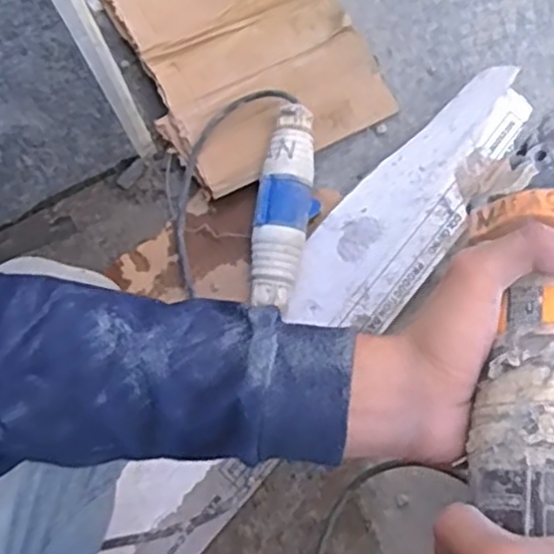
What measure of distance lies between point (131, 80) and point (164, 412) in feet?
1.72

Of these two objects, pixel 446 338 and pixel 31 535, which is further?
pixel 31 535

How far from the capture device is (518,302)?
31.0 cm

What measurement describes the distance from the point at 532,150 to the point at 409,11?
0.48 metres

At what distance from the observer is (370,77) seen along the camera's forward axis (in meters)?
0.72

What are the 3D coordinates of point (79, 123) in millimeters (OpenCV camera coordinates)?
(-172, -135, 611)

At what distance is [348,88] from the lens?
28.37 inches

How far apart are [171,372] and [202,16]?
20.89 inches

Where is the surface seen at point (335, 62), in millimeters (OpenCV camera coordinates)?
(61, -225, 727)

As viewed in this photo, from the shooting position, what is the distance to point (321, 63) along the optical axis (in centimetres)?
72.6

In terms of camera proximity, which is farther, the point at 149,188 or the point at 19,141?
the point at 149,188

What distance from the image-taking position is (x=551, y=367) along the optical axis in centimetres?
28.9

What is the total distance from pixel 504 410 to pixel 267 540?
39.8 centimetres

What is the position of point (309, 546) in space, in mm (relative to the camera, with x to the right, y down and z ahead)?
(28, 229, 633)

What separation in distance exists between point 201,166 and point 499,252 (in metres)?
0.43

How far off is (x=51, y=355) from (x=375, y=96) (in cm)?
50.1

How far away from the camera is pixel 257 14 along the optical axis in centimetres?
74.5

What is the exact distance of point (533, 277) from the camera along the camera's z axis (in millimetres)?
310

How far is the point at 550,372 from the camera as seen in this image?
289 millimetres

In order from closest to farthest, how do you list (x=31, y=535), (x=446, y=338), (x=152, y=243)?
(x=446, y=338) < (x=31, y=535) < (x=152, y=243)

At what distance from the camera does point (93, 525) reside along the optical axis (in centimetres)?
43.3

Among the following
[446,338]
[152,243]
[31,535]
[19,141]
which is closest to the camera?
[446,338]

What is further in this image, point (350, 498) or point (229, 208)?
point (229, 208)
